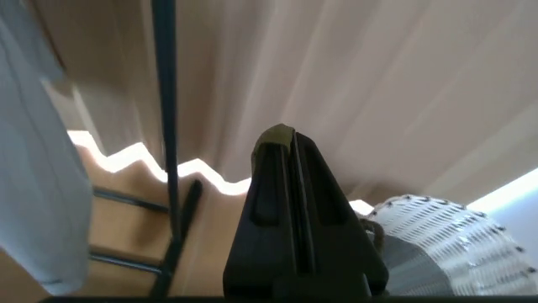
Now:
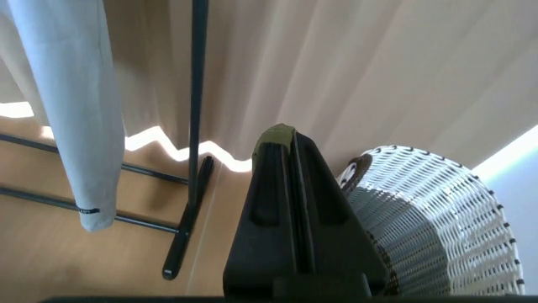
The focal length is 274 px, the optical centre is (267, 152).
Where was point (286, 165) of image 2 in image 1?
on the gripper
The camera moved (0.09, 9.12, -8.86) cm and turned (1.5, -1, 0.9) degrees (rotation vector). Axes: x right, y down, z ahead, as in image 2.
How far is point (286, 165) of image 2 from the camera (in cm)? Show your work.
In image 1: it moves with the camera, so can't triangulate
Depth by eye ≈ 9.9 cm
